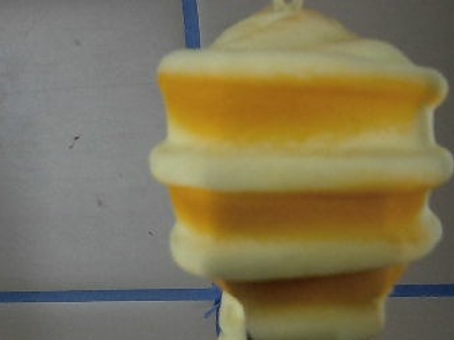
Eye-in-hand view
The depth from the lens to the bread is 120 millimeters.
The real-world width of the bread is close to 62 millimeters.
